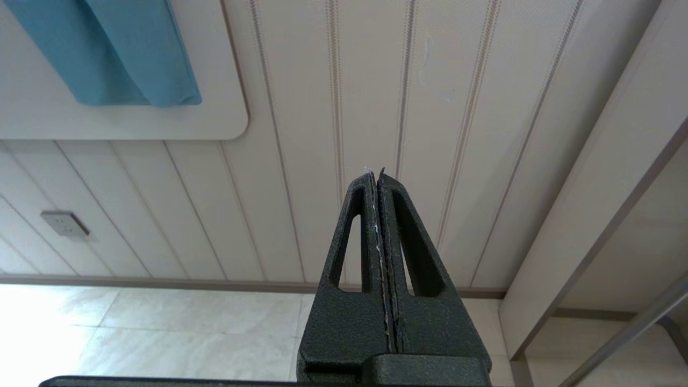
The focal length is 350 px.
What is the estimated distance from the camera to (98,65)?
0.541 m

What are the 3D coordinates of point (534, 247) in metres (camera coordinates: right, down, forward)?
(0.441, 0.112, 0.809)

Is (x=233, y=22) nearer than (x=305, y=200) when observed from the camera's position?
Yes

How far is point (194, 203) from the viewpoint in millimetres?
822

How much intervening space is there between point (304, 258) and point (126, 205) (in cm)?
45.5

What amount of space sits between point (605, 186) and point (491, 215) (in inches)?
10.61

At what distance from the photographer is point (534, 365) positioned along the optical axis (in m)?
0.896

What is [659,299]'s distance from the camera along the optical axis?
0.494m

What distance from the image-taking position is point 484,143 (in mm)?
677

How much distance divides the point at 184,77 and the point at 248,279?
0.641 meters

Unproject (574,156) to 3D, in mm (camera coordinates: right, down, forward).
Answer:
(456, -85, 688)

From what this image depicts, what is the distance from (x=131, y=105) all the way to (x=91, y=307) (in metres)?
0.750

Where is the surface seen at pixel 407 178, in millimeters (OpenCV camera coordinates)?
(134, -44, 744)

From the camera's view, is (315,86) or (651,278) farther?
(651,278)

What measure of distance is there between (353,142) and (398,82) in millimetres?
146

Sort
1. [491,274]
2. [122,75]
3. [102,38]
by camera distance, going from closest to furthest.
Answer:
[102,38] → [122,75] → [491,274]

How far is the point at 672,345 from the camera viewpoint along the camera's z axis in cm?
90.6

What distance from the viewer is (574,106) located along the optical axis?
0.614 m

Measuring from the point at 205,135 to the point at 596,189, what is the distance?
0.706m

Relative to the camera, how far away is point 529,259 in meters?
0.832

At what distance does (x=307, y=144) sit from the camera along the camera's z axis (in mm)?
694

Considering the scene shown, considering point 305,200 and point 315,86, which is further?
point 305,200

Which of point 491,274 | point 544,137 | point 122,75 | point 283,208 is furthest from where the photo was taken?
point 491,274
